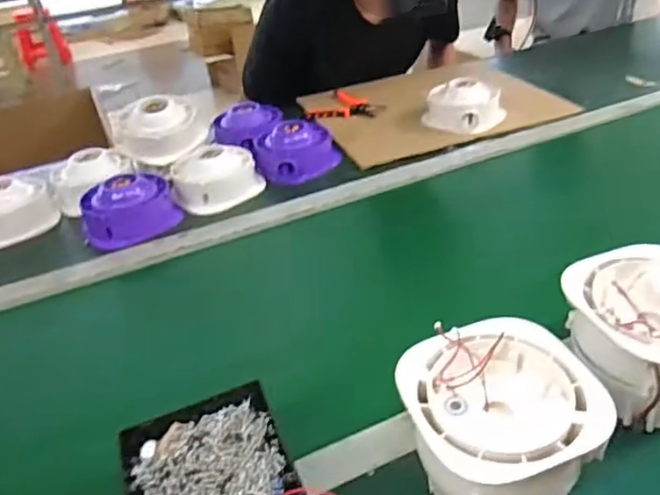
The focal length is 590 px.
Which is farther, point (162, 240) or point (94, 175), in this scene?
point (94, 175)

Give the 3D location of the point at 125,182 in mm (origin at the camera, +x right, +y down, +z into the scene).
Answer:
(-305, -98, 889)

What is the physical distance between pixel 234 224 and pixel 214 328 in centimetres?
23.3

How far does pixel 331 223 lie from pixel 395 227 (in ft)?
0.558

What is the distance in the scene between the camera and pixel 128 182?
89.0 centimetres

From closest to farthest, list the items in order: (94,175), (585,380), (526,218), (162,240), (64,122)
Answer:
1. (585,380)
2. (162,240)
3. (94,175)
4. (526,218)
5. (64,122)

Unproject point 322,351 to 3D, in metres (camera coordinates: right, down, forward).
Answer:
(-0.014, 0.202, 1.173)

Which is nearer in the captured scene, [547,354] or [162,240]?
[547,354]

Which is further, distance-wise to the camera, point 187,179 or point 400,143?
point 400,143

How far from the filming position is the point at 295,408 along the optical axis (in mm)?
1140

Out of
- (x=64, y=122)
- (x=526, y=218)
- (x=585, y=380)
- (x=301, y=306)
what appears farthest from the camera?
(x=64, y=122)

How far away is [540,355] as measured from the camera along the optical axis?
1.563ft

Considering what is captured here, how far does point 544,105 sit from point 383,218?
0.393 meters

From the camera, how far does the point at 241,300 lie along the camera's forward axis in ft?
3.495

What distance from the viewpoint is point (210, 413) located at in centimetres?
51.1

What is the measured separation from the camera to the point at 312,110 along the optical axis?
1.183 meters

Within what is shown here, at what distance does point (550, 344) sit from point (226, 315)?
26.65 inches

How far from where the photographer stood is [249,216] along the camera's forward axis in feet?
2.965

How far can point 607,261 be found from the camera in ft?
1.853

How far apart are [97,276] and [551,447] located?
2.139ft

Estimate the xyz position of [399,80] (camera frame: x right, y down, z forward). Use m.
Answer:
(0.149, -0.357, 1.228)

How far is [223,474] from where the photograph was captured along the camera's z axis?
453 mm

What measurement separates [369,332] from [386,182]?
0.402m
